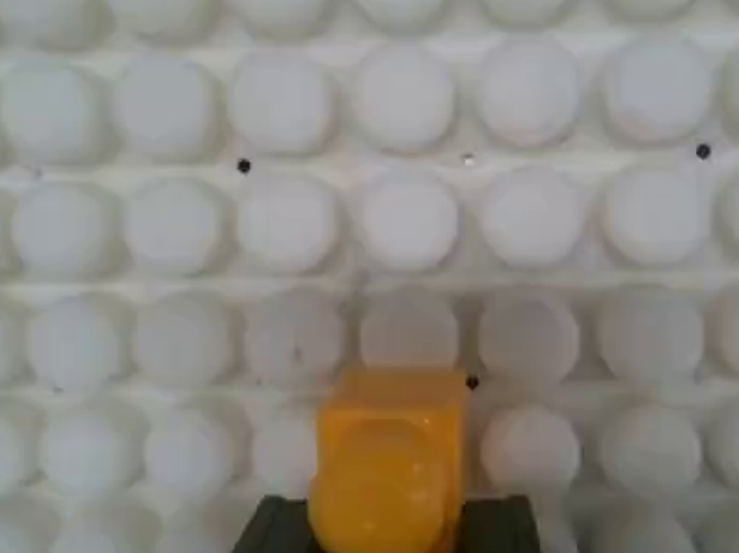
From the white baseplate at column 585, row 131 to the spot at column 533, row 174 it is 0.8 inches.
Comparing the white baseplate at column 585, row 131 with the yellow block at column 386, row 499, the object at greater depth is the white baseplate.
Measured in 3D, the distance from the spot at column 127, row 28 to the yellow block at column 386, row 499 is 5.6 inches.
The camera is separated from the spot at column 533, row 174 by 7.1 inches.
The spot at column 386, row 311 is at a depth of 7.5 inches.
